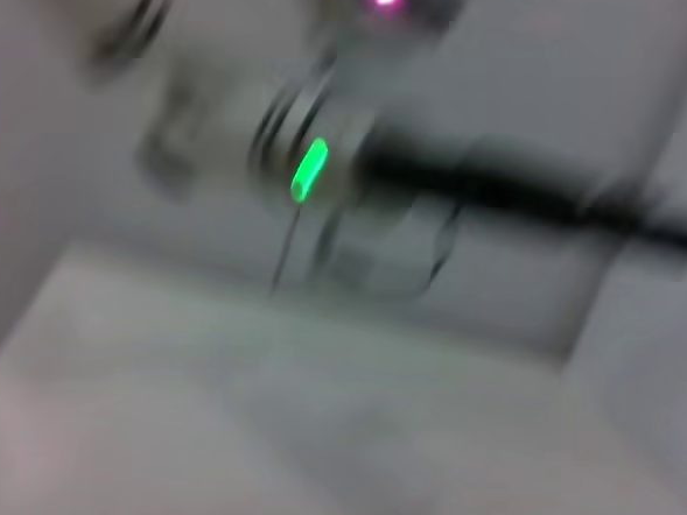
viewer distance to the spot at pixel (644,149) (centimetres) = 78
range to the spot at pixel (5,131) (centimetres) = 72
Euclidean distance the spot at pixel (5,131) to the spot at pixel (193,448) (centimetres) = 42
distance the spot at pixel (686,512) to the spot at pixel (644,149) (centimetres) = 38
